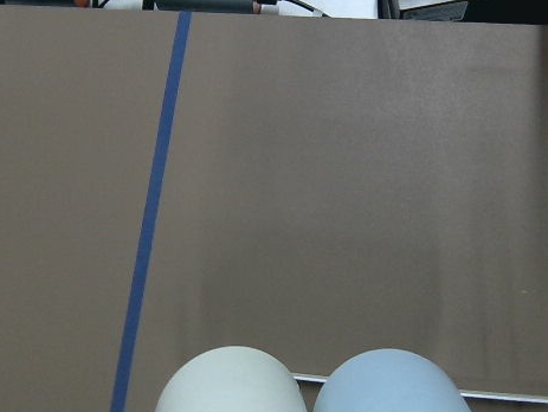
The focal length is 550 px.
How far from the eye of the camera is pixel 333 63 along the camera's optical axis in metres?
0.381

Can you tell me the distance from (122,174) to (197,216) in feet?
0.211

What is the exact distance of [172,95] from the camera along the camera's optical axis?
0.400 m

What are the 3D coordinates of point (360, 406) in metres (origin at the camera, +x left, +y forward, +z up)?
(-0.033, 0.209, -0.077)

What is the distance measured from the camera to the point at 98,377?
1.232ft

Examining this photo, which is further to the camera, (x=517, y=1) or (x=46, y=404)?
(x=517, y=1)

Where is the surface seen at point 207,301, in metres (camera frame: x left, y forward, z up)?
(0.044, 0.370, -0.064)

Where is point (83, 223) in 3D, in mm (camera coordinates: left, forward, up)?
(135, 396, -12)

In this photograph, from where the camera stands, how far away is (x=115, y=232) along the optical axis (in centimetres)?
39.1

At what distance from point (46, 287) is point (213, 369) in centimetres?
19.5

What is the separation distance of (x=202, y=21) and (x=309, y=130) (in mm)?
117

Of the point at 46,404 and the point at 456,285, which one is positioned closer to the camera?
the point at 456,285

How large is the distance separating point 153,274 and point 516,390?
0.803 ft

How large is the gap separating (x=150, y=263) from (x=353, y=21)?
0.220 metres

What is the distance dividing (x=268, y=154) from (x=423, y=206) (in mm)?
111

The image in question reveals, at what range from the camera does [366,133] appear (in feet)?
1.212

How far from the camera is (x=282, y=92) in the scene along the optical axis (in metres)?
0.385

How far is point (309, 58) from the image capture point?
38.5 cm

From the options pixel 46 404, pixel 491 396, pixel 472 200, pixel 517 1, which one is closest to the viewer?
pixel 491 396

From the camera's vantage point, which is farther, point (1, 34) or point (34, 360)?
point (1, 34)

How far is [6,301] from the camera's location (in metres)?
0.397

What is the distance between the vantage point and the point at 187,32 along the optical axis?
40.5 centimetres

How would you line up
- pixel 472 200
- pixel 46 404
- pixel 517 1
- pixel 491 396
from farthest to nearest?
pixel 517 1
pixel 46 404
pixel 472 200
pixel 491 396
